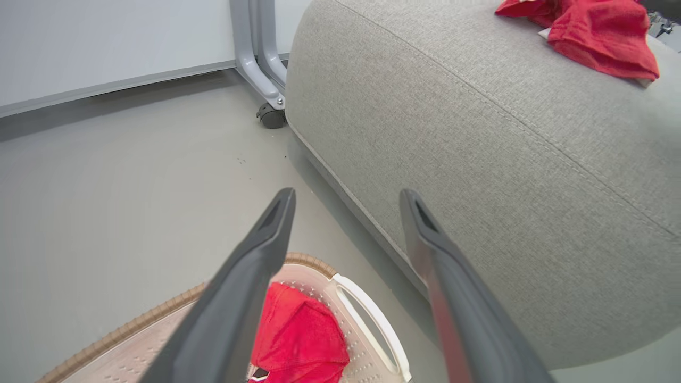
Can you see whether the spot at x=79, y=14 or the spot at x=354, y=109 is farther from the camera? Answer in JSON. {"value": "spot at x=79, y=14"}
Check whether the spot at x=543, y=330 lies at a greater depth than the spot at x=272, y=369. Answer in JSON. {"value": false}
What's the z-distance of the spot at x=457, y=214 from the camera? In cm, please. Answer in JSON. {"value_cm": 25.5}
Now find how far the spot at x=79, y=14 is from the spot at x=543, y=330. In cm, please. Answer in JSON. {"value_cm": 76.5}
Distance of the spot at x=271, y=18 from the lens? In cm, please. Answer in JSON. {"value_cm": 60.8}
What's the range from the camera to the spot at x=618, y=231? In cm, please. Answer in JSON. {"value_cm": 18.1}
